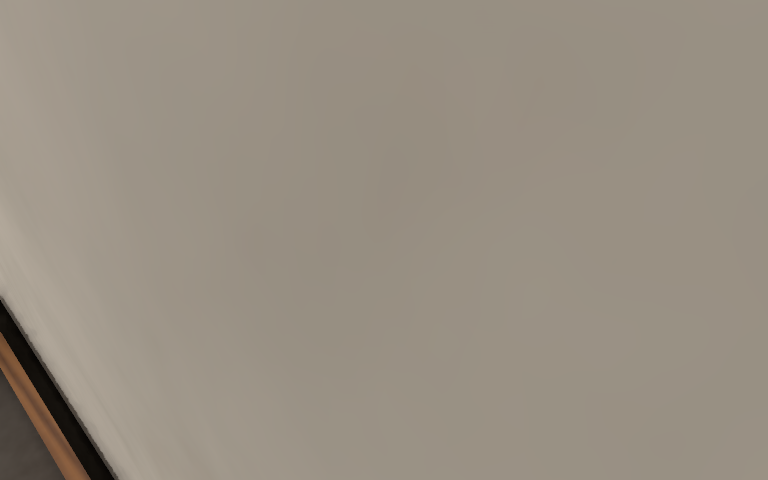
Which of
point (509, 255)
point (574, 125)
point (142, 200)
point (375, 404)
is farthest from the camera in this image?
point (142, 200)

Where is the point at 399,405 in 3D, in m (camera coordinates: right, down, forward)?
(0.005, 0.055, 0.166)

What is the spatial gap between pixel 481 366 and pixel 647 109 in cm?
7.5

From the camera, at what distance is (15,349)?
2.01 m

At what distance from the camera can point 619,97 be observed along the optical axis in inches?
3.09

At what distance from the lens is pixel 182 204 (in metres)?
0.23

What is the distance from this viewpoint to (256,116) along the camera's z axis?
0.15 metres

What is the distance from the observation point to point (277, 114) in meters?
0.14

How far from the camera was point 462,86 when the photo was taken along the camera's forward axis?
9.8 cm

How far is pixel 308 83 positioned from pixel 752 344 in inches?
4.27

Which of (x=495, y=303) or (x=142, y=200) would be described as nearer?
(x=495, y=303)

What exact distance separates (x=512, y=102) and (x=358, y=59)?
4.0 cm

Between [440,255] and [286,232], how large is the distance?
0.221 feet

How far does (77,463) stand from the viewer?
58.96 inches

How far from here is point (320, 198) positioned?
14.8 centimetres

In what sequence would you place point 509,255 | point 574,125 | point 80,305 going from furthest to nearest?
point 80,305, point 509,255, point 574,125

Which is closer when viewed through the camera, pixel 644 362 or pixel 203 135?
pixel 644 362

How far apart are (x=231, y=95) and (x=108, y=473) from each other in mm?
2020

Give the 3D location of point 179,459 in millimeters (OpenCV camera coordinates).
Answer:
(-220, 236, 541)

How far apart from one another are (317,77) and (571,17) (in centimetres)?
6.6

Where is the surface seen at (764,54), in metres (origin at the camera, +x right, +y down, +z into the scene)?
(0.049, -0.024, 0.064)

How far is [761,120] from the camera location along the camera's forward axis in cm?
6.7
